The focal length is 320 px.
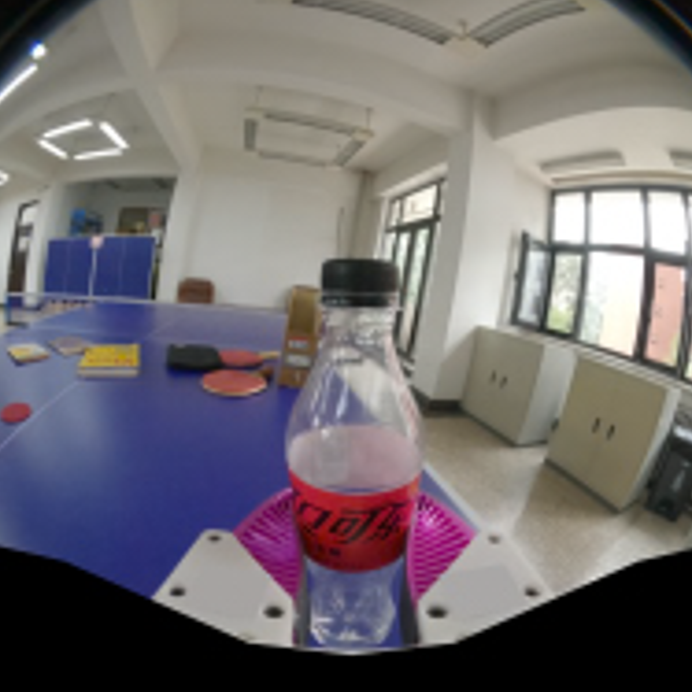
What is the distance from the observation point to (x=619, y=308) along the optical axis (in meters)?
2.497

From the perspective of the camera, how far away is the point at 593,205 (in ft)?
8.946

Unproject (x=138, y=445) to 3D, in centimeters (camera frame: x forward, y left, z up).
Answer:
(41.3, 32.7, -15.2)

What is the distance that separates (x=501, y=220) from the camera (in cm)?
298.5

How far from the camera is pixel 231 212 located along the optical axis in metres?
5.763

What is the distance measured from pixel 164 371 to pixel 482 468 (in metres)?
2.171

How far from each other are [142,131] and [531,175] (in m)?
6.361

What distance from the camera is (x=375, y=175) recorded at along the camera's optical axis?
6140 millimetres

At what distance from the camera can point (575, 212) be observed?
3.040 metres

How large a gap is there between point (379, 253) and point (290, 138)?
2.811m

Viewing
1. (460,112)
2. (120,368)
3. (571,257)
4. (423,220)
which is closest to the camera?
(120,368)

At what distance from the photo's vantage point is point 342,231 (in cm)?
653.9

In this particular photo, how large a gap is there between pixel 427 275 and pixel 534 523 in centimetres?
370.3

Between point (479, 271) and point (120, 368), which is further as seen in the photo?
point (479, 271)

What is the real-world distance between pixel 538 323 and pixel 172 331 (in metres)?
3.931

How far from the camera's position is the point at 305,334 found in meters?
0.842

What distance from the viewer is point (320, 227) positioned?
638.5cm

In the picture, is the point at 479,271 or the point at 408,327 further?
the point at 408,327

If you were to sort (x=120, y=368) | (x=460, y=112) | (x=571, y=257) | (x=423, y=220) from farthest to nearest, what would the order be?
1. (x=423, y=220)
2. (x=571, y=257)
3. (x=460, y=112)
4. (x=120, y=368)

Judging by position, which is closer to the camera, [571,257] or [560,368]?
[560,368]

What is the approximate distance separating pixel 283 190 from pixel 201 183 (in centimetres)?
170.5

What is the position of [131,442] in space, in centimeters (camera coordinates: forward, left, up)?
(41.7, 34.6, -14.9)

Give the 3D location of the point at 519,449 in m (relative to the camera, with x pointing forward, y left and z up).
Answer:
(2.476, -1.549, -0.907)
